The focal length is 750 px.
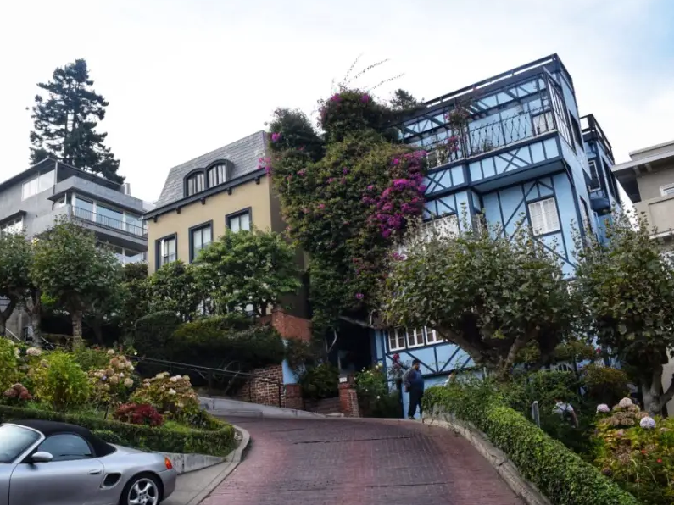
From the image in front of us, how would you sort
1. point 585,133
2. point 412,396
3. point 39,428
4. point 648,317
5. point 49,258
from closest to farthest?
1. point 39,428
2. point 648,317
3. point 412,396
4. point 49,258
5. point 585,133

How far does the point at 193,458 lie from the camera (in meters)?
13.6

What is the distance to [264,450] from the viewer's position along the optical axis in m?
15.6

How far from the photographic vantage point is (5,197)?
148ft

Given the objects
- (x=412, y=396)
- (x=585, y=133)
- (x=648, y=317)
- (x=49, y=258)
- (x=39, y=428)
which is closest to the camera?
(x=39, y=428)

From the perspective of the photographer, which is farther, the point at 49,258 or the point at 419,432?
the point at 49,258

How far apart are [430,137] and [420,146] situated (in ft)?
3.28

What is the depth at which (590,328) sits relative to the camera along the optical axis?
16.7m

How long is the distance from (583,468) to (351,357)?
1991 cm

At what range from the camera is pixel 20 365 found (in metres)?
15.1

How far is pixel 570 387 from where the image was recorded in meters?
18.9

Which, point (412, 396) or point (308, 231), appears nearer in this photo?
point (412, 396)

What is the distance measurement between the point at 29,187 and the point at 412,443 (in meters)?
35.0

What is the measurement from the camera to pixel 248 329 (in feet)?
86.6

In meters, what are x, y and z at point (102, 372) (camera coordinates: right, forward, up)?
(-4.95, 15.63, -2.53)

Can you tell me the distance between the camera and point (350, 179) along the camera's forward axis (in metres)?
27.8

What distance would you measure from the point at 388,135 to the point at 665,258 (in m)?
15.3

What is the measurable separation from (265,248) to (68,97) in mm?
34709

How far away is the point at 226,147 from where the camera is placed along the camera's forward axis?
35404 millimetres

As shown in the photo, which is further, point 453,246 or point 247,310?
point 247,310

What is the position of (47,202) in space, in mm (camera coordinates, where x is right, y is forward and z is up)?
(-16161, 41348, 2817)

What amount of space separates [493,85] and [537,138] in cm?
367

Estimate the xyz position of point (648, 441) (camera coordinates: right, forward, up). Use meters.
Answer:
(4.22, 10.39, -2.57)
